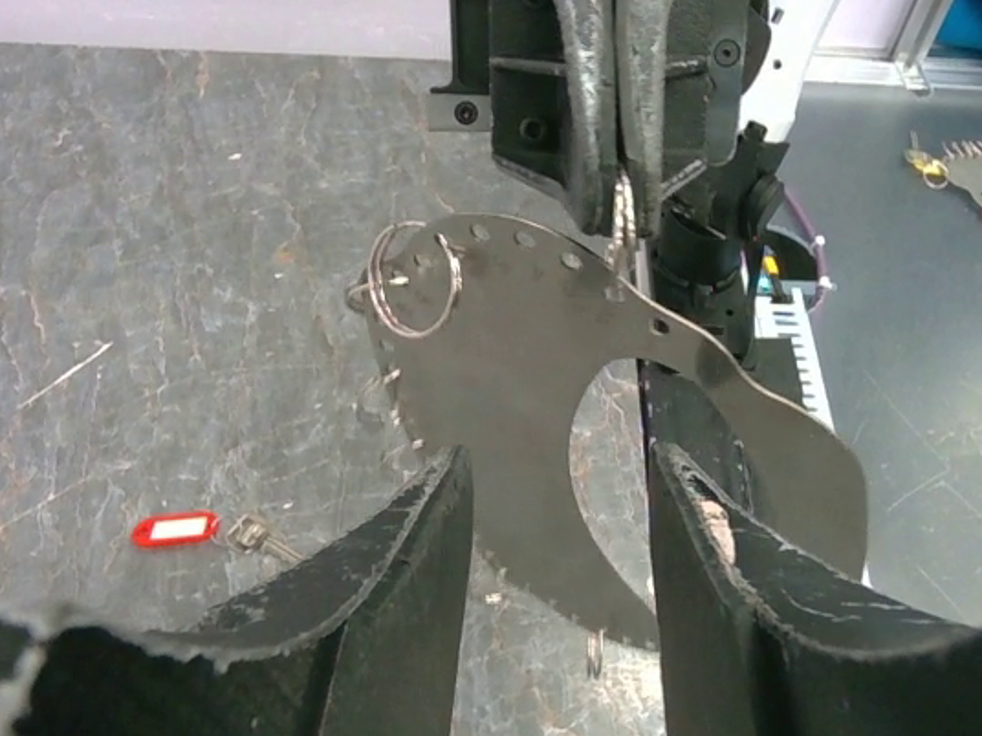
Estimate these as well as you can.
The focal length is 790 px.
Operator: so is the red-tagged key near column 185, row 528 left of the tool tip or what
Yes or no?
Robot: Yes.
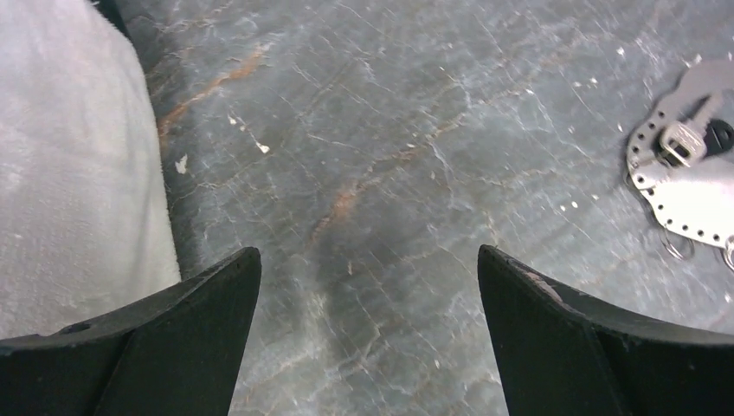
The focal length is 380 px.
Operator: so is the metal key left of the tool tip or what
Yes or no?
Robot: No.
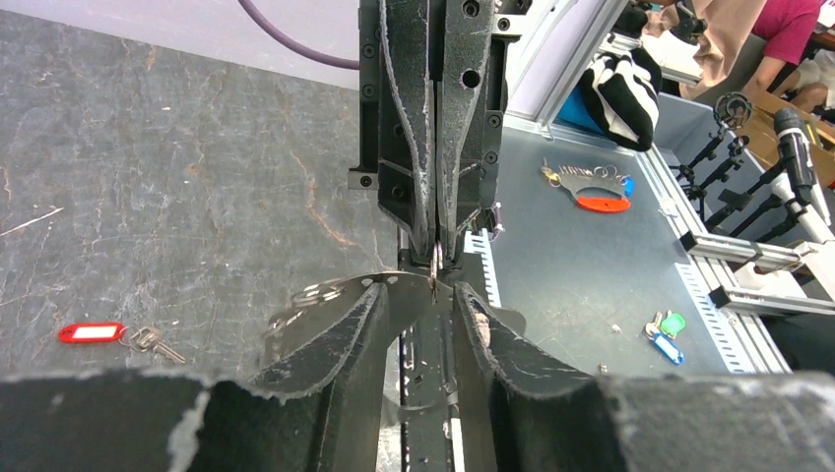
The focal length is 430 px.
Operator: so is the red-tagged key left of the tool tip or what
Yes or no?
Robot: Yes.
